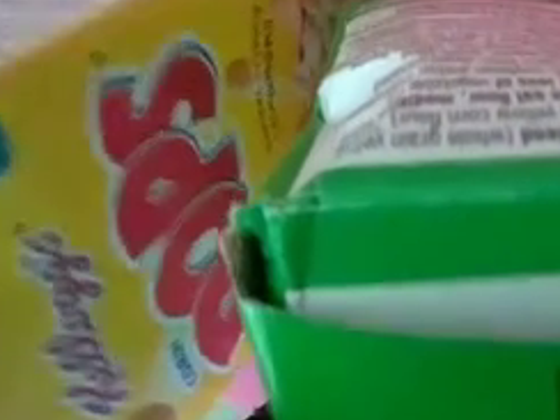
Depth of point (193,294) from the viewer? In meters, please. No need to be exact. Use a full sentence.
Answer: The camera sees point (193,294) at a depth of 0.12m.
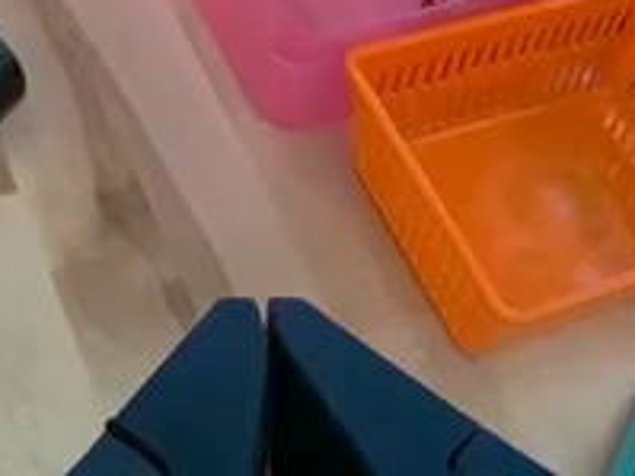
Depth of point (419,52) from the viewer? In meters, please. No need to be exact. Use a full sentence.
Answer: The camera sees point (419,52) at a depth of 0.38m.
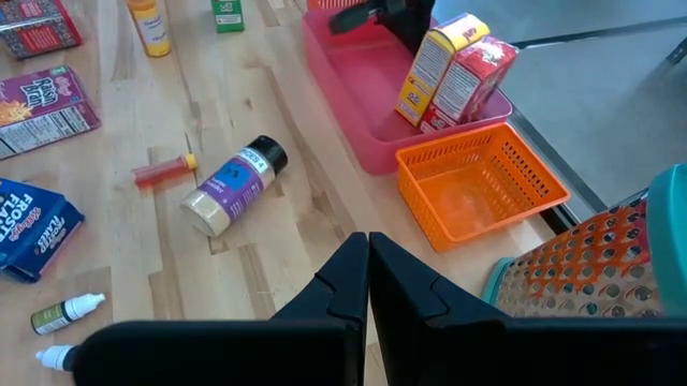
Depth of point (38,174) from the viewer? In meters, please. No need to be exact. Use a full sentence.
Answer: The camera sees point (38,174) at a depth of 0.36m.
